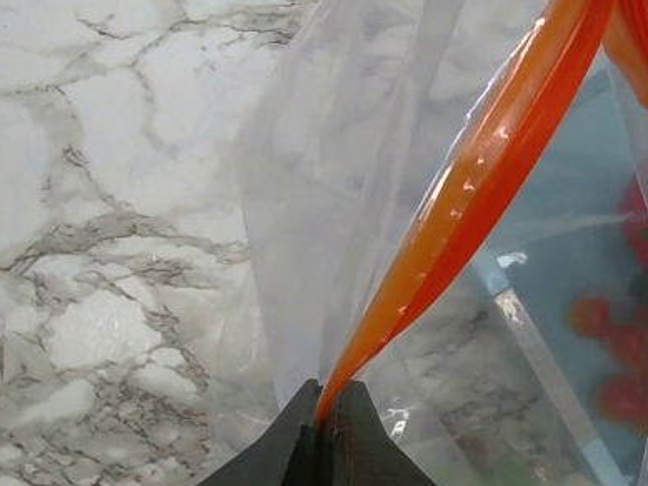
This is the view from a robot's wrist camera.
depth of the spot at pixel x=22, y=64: 368 millimetres.
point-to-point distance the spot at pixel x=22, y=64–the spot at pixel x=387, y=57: 195 millimetres.
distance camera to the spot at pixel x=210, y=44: 374 millimetres.
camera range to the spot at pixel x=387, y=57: 362 millimetres.
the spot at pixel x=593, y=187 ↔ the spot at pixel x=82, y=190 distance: 286 millimetres.
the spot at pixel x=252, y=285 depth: 361 millimetres.
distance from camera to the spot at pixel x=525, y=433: 359 millimetres.
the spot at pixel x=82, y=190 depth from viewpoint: 362 millimetres.
